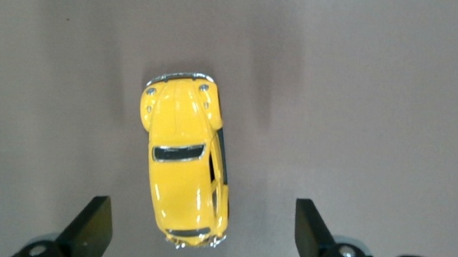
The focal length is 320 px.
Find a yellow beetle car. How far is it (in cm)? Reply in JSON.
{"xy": [180, 112], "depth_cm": 16.9}
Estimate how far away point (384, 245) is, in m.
0.199
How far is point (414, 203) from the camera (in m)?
0.194
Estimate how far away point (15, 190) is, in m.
0.203
